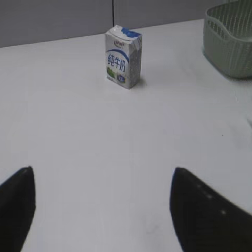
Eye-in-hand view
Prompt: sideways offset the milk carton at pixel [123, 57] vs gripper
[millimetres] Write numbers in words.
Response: right by forty-six millimetres

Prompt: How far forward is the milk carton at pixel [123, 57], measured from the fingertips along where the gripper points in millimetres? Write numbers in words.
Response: three hundred eighty-seven millimetres

